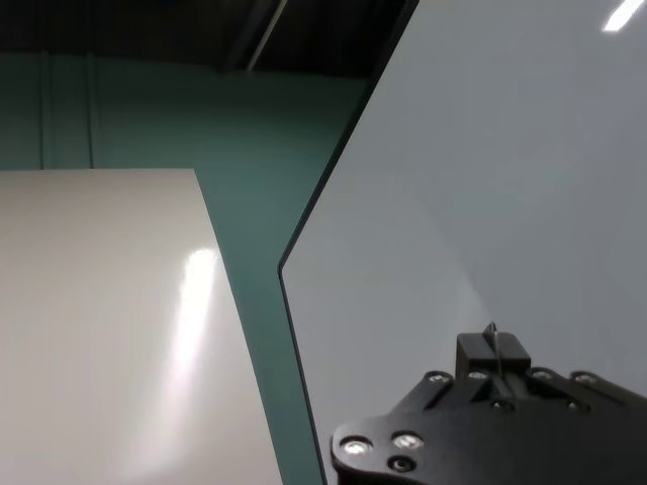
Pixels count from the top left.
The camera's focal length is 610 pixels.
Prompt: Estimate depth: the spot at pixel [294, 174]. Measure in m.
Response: 2.548 metres

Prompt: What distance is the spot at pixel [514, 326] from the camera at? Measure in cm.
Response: 46.4 centimetres

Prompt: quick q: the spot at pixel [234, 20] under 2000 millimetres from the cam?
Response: no

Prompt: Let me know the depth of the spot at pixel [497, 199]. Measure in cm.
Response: 48.1 centimetres

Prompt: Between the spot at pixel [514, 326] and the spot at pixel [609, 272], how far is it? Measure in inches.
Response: 4.0 inches

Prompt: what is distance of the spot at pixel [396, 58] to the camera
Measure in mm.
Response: 630 millimetres

